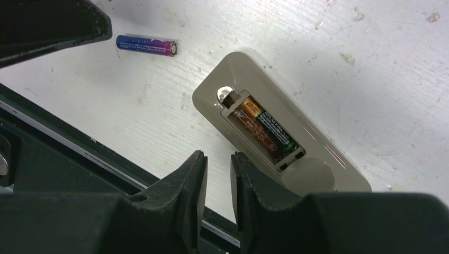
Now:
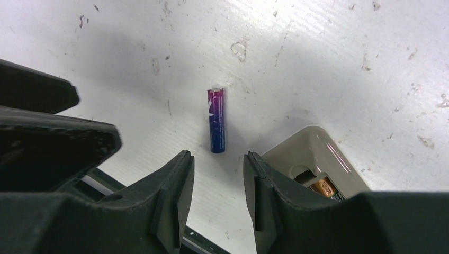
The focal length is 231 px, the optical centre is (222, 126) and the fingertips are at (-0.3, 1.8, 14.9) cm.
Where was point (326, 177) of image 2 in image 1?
[249, 95]
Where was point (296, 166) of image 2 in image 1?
[221, 88]
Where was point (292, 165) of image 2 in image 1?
[218, 88]
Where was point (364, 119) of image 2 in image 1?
[289, 41]
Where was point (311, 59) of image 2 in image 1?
out of view
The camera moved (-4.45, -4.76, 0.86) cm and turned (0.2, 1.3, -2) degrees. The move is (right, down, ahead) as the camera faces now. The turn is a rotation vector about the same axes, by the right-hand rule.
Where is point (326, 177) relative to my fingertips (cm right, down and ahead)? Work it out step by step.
Match in image 1: (249, 95)
Lens distortion: small
Without the rotation = (249, 95) rotated by (-0.2, -1.3, 2) degrees = (245, 97)
Parallax in x = 245 - 326 = -81 px
Pixels from centre = 245 - 222 = 23 px
Depth = (focal length * move right - pixels from centre * move ahead) / parallax = (231 * (-4.45) - 23 * 0.86) / (-81) = (-1027.95 - 19.78) / (-81) = -1047.73 / (-81) = 12.9 cm
Right of the camera = (x - centre x) * depth / focal length = (326 - 222) * 12.9 / 231 = 5.8 cm
Down from the camera = (y - centre y) * depth / focal length = (177 - 126) * 12.9 / 231 = 2.8 cm
Offset = (right, down, depth) - fingertips = (5.8, 2.8, 12.9) - (-0.3, 1.8, 14.9) = (6.1, 1.0, -2.0) cm
Between the fingers? no
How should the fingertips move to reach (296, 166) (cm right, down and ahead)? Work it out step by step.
Match in image 1: (221, 88)
Lens distortion: small
Without the rotation = (221, 88) rotated by (-0.2, -1.3, 2) degrees = (217, 89)
Parallax in x = 217 - 296 = -79 px
Pixels from centre = 217 - 222 = -5 px
Depth = (focal length * move right - pixels from centre * move ahead) / parallax = (231 * (-4.45) - (-5) * 0.86) / (-79) = (-1027.95 - (-4.3)) / (-79) = -1023.65 / (-79) = 13.0 cm
Right of the camera = (x - centre x) * depth / focal length = (296 - 222) * 13.0 / 231 = 4.2 cm
Down from the camera = (y - centre y) * depth / focal length = (166 - 126) * 13.0 / 231 = 2.3 cm
Offset = (right, down, depth) - fingertips = (4.2, 2.3, 13.0) - (-0.3, 1.8, 14.9) = (4.5, 0.5, -1.9) cm
Between the fingers? maybe
